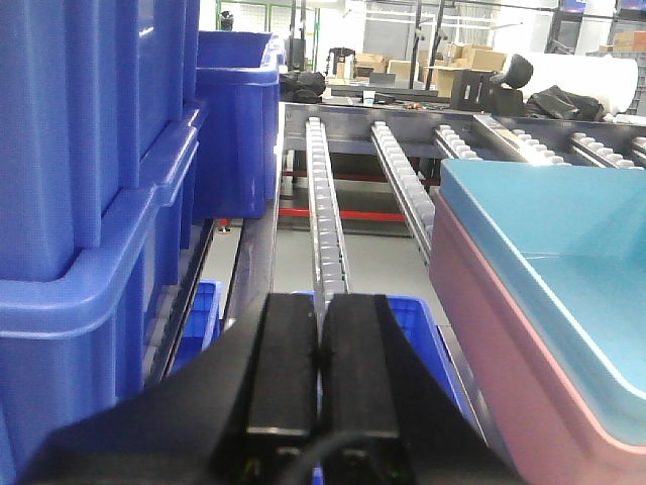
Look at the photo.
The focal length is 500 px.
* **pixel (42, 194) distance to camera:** 17.6 centimetres
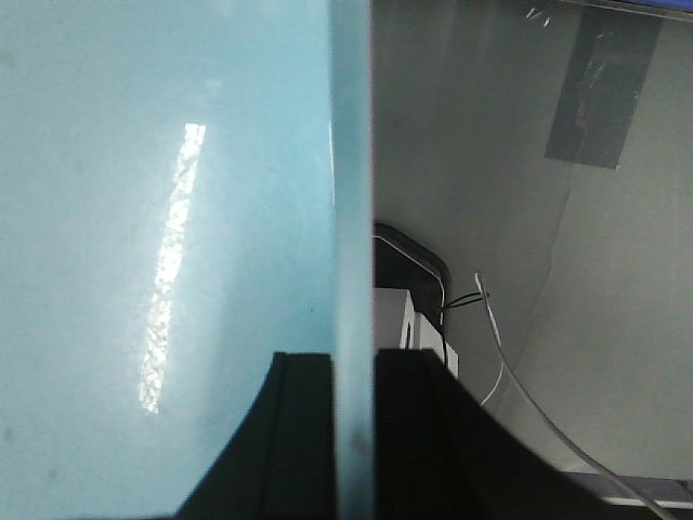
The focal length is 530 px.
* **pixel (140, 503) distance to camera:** 19.2 centimetres
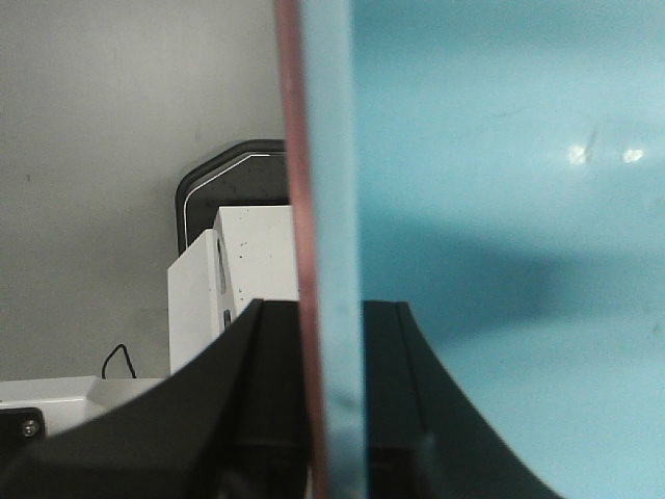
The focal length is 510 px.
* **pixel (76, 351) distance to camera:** 107.3 centimetres
